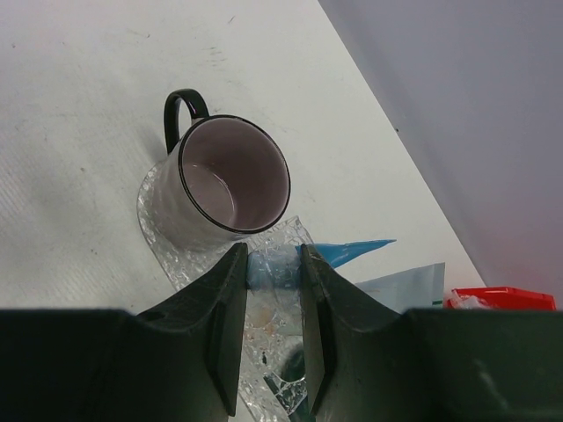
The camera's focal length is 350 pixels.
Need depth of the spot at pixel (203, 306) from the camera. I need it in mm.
81 mm
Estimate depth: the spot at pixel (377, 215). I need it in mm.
461 mm
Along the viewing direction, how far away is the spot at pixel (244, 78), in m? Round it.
0.40 m
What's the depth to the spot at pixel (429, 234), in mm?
518 mm
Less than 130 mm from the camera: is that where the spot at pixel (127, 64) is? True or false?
false
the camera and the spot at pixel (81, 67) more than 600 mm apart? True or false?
false
